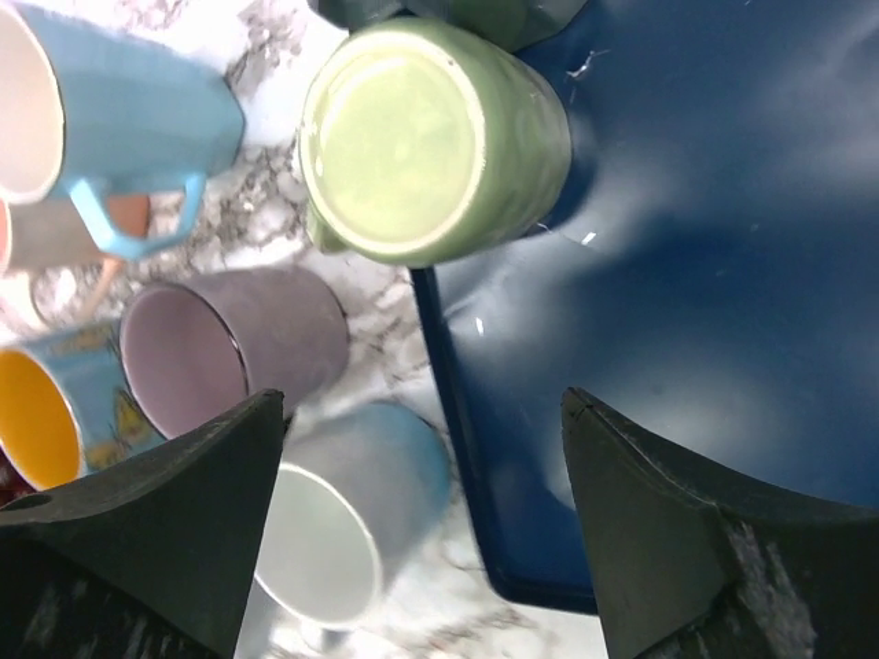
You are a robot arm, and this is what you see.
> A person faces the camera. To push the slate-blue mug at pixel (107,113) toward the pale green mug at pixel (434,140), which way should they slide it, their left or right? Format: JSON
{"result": "left"}
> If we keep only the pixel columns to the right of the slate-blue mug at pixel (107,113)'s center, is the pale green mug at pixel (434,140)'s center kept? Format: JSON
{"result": "yes"}
